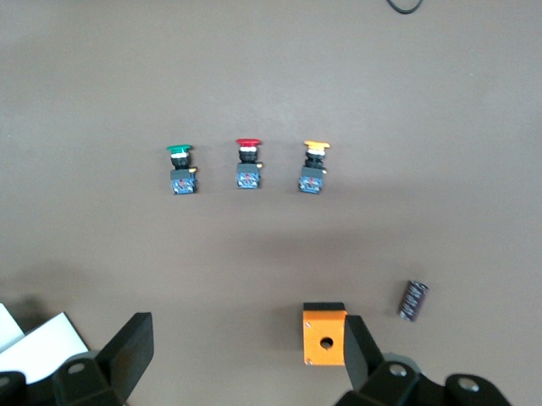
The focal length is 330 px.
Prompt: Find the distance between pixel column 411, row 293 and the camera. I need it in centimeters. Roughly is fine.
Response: 54 centimeters

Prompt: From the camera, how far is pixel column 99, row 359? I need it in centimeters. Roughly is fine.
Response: 11 centimeters

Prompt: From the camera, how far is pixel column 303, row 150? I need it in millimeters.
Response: 529 millimeters

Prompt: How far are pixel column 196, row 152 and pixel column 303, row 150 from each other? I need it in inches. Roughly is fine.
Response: 7 inches

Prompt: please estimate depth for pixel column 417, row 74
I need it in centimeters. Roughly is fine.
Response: 49 centimeters

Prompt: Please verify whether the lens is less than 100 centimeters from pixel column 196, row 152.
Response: yep

